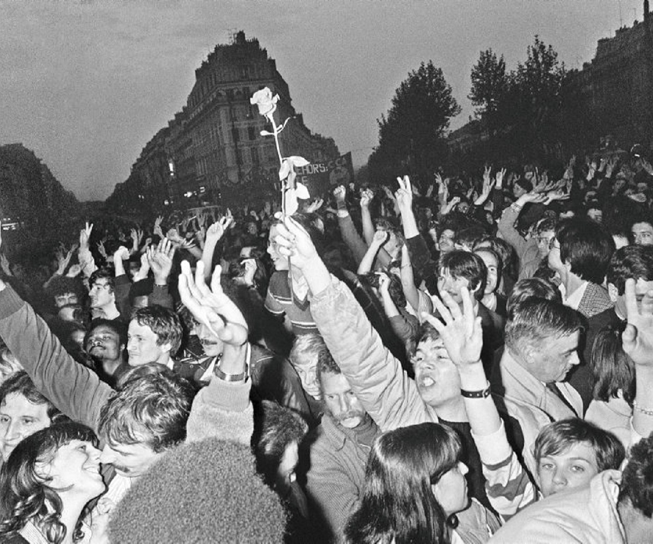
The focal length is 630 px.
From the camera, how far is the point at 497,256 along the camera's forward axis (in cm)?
469

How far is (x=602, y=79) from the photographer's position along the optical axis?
2412 cm

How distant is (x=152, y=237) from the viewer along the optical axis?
12273 millimetres

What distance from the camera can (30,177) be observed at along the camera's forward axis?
14.1 meters

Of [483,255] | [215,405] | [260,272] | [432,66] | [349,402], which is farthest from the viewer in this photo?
[432,66]

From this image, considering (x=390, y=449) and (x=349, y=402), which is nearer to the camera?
(x=390, y=449)

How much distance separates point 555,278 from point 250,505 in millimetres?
4034

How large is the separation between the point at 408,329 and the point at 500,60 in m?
22.0

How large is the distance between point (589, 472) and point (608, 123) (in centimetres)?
2276

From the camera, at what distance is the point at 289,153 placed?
32719mm

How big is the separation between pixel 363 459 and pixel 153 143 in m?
24.9

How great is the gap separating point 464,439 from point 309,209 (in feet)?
17.7

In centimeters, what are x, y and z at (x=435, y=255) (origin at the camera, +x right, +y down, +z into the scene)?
(140, -21, 816)

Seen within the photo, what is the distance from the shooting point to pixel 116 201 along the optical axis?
19734 millimetres

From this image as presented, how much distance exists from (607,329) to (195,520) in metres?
2.18

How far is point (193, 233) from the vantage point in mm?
10828

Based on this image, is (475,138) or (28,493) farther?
(475,138)

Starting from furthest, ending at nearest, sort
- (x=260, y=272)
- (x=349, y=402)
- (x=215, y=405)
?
(x=260, y=272), (x=349, y=402), (x=215, y=405)

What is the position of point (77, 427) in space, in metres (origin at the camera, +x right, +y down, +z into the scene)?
(-0.88, 0.55, 2.25)

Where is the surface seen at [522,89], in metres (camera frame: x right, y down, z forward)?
(7.31, -6.80, 23.64)

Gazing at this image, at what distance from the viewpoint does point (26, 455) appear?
2.13 m

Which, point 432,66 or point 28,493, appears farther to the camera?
point 432,66

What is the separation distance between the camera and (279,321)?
479 cm
